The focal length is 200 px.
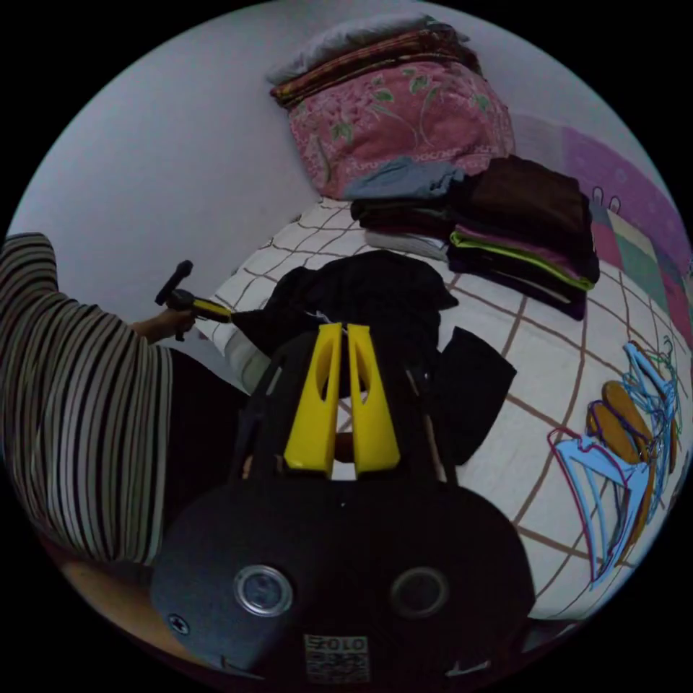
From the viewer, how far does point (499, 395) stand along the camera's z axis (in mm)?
309

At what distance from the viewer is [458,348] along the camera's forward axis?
0.38 m

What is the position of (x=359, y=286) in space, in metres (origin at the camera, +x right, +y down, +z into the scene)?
(0.046, -0.182, 0.543)

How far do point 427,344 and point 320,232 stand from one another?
0.93m

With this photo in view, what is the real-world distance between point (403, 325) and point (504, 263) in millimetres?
316

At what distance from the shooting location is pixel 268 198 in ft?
3.15

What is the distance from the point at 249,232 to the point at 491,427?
139.3cm

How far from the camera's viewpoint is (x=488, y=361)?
343 mm

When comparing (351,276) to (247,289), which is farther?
(247,289)

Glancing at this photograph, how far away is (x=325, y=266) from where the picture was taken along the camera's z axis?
2.124 feet

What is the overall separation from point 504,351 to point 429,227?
15.71 inches

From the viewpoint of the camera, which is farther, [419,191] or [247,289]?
[247,289]

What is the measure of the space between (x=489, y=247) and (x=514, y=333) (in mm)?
219

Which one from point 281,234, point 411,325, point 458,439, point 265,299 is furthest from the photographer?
point 281,234

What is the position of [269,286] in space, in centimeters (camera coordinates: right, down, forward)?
(-33.0, -29.5, 84.6)

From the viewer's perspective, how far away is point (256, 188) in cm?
87.7

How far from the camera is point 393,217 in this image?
54.2 cm

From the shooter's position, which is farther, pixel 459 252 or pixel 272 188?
pixel 272 188

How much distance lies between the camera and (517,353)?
35.1 centimetres

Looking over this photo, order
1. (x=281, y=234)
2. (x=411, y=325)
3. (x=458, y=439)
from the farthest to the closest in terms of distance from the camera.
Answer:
(x=281, y=234) > (x=411, y=325) > (x=458, y=439)

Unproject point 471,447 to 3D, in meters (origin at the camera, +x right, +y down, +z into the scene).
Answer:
(0.230, 0.169, 0.297)

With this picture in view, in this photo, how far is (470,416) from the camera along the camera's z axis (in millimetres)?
321

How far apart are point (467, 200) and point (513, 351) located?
14.29 inches
